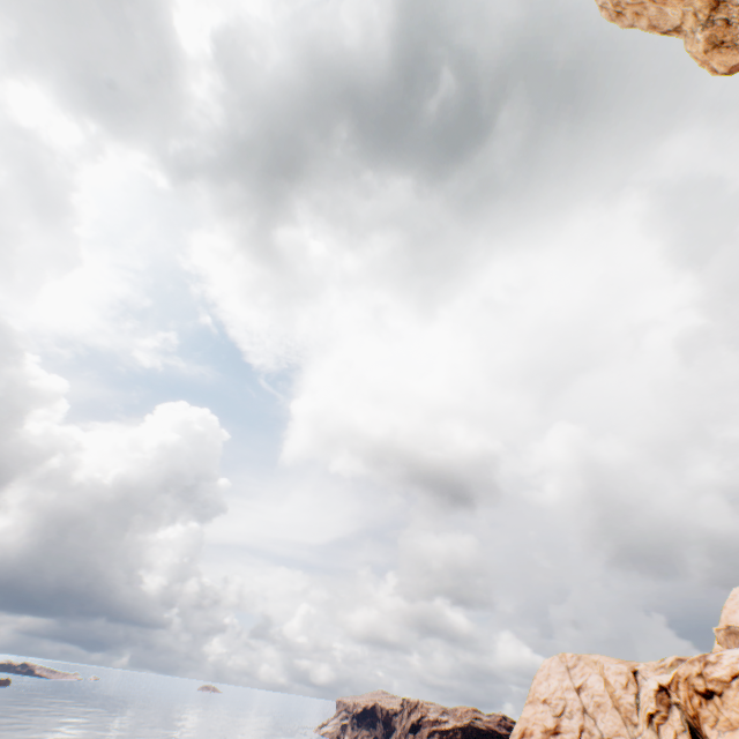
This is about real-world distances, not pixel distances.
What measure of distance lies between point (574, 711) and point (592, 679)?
22.2 ft

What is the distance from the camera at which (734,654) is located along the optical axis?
45.8 m

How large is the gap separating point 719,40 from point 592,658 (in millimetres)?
99292

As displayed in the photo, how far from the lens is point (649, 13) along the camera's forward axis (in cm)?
1600

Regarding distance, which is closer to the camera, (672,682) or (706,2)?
(706,2)

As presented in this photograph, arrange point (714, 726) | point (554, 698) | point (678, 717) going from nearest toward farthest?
point (714, 726)
point (678, 717)
point (554, 698)

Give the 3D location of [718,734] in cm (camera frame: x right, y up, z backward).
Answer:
(4000, -4185, -4231)

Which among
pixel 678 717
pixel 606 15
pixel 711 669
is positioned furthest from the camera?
pixel 678 717

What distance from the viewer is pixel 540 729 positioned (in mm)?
71062

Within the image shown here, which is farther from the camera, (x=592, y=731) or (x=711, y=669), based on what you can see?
(x=592, y=731)

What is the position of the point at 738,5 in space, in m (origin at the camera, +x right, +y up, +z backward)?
(12.64, 12.49, -12.66)

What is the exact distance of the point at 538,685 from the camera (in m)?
77.7

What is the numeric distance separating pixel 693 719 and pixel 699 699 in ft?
8.86

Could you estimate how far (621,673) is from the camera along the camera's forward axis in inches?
2628

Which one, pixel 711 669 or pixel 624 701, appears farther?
pixel 624 701

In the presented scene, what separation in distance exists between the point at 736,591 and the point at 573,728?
127ft

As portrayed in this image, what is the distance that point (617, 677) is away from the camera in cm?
6694

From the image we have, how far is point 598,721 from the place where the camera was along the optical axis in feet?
217

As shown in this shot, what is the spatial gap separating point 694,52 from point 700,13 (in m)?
1.83

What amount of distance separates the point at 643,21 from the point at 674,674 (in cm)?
7019

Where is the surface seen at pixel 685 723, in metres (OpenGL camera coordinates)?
(41.03, -45.97, -48.00)

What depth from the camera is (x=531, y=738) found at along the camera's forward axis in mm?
70688

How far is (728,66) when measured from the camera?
1460 cm
